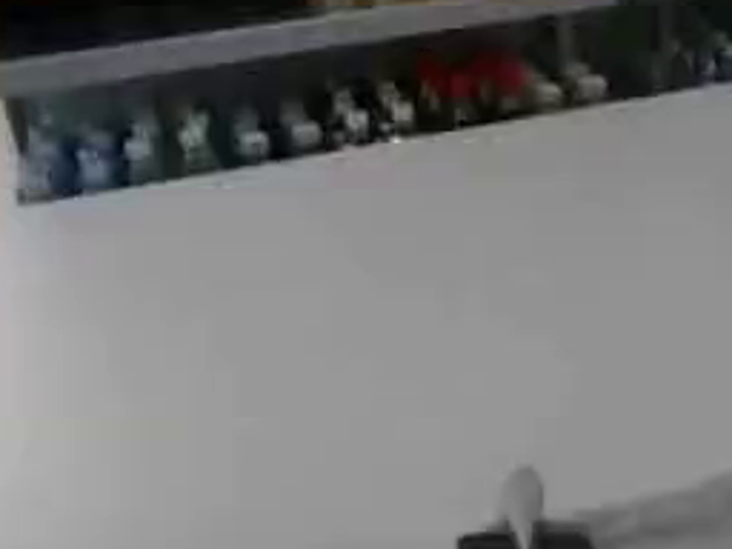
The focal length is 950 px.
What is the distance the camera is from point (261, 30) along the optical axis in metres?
1.247

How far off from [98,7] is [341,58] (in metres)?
0.406

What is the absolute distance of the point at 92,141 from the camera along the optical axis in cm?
141.7

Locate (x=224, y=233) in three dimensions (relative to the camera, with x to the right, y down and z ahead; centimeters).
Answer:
(-6.8, -2.0, 47.6)

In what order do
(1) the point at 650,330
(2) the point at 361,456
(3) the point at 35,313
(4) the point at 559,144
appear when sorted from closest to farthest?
(2) the point at 361,456 < (1) the point at 650,330 < (3) the point at 35,313 < (4) the point at 559,144

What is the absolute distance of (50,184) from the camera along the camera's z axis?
1.335m

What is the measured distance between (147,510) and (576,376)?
0.146 metres

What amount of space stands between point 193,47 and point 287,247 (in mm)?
853

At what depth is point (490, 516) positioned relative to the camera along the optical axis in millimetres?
263

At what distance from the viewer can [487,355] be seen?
1.118ft

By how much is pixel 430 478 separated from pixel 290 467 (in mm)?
45

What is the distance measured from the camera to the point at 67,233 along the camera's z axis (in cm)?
50.5

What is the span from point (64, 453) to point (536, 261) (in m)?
0.204

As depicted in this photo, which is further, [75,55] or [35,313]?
[75,55]

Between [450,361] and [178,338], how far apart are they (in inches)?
4.45

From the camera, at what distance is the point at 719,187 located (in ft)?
1.488

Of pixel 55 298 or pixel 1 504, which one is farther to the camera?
pixel 55 298

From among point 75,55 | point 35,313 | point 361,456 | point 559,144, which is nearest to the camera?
point 361,456

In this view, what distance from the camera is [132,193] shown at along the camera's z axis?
548 mm

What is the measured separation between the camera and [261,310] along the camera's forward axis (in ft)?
1.304

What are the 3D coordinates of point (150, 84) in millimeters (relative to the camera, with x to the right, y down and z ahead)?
(-319, -284, 1471)

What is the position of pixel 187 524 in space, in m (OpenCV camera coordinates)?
(-0.052, 0.073, 0.280)

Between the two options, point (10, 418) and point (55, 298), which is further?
point (55, 298)
